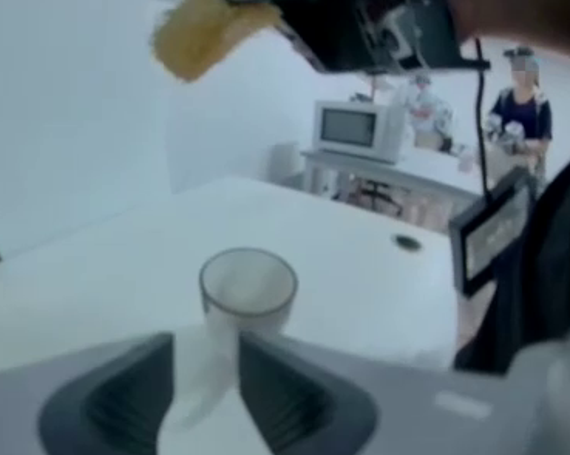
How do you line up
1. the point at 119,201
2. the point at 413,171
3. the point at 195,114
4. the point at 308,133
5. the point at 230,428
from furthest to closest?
the point at 308,133 > the point at 413,171 > the point at 195,114 > the point at 119,201 > the point at 230,428

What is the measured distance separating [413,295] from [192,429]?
30.8 centimetres

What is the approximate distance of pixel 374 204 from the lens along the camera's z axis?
261.0 centimetres

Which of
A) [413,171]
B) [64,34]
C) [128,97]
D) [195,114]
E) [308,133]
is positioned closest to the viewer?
[64,34]

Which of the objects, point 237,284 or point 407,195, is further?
point 407,195

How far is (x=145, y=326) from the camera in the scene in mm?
215

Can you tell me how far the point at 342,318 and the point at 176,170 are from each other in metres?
0.681

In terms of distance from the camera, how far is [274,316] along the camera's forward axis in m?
0.162

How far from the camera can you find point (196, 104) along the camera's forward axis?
2.292 feet

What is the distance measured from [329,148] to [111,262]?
106.8 centimetres

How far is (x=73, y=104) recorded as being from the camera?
260 mm

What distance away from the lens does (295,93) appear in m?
1.269

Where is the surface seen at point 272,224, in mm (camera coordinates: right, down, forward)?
(-23, -6, 454)

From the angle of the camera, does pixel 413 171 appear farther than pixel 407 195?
No

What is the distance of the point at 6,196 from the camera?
0.201 meters

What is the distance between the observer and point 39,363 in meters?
0.129

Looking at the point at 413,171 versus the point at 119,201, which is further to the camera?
the point at 413,171

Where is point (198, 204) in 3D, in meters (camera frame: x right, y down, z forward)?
(-0.194, -0.053, 0.502)

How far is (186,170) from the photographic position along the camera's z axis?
0.750 meters

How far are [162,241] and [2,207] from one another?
0.303 m

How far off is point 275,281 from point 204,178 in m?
0.743

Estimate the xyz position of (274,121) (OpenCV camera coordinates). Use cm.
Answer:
(-3.3, -54.5, 115.0)

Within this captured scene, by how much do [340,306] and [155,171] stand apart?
18.19 inches
